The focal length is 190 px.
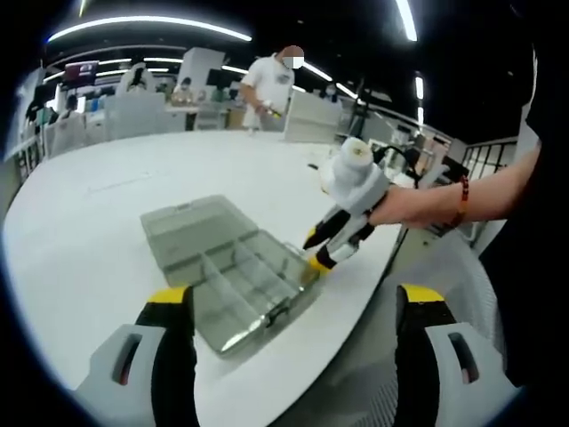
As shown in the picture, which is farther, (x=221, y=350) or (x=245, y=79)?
(x=245, y=79)

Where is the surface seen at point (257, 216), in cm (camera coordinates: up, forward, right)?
(-1.8, 39.7, -7.5)

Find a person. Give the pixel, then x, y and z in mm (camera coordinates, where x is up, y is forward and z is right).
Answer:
[271, 85], at (944, 1233, -162)

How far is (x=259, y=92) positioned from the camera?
125.3cm

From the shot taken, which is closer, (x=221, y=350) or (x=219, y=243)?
(x=221, y=350)

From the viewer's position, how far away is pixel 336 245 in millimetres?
240

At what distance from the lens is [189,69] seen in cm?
309.7

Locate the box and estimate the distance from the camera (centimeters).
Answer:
(226, 266), 25.4 centimeters

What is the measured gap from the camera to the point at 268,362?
0.513 feet

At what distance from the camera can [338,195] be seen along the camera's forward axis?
8.49 inches

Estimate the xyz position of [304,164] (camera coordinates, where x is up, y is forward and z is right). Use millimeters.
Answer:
(200, 838, 54)

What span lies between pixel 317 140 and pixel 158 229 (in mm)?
1394

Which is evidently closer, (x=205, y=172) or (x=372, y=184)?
(x=372, y=184)

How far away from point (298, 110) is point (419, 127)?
14.448ft

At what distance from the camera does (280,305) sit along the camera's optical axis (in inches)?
7.17

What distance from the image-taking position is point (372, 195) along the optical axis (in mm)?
204

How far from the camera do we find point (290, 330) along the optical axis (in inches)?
7.88

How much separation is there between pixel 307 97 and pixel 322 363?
1320 millimetres

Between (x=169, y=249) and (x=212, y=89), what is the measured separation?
3861 mm
